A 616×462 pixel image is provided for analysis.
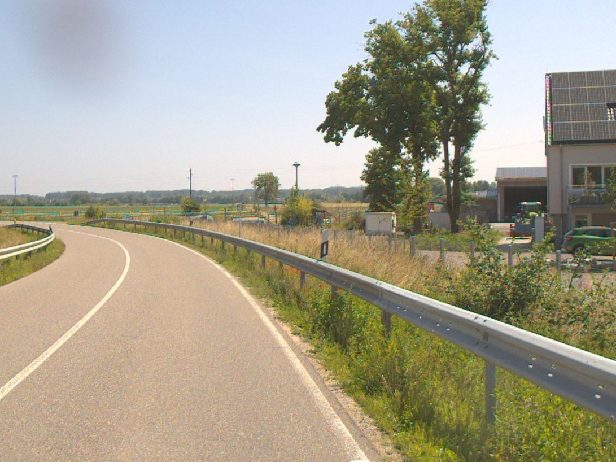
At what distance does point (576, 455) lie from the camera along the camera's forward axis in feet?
17.8

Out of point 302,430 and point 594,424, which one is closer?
point 594,424

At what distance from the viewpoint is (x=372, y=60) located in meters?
73.1

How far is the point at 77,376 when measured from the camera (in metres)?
9.10

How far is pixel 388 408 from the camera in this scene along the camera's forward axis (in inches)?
301

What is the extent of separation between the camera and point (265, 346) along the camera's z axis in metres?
11.2

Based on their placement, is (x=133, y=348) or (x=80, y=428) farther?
(x=133, y=348)

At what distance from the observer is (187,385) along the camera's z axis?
859 cm

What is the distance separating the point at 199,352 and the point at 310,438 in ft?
14.4

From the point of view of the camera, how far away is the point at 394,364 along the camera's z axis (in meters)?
8.49

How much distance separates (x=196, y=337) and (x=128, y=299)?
6.56 meters

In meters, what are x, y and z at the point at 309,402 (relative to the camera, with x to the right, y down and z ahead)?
(0.00, 1.38, 7.72)

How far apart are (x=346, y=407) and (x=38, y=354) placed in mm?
4572

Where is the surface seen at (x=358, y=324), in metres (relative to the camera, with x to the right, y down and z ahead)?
(0.66, 1.17, 12.17)

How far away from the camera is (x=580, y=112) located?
5656cm

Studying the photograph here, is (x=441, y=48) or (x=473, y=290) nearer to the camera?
(x=473, y=290)

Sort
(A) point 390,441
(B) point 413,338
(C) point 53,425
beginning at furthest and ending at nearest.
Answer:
(B) point 413,338
(C) point 53,425
(A) point 390,441

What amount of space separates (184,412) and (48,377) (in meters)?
2.37

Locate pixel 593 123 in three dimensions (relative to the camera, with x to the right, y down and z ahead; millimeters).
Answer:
(16911, -6056, 55422)

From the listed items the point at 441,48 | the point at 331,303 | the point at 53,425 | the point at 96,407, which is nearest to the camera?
the point at 53,425

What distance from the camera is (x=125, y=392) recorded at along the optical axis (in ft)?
26.8

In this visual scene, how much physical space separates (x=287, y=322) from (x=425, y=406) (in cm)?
656

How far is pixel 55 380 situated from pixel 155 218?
219ft
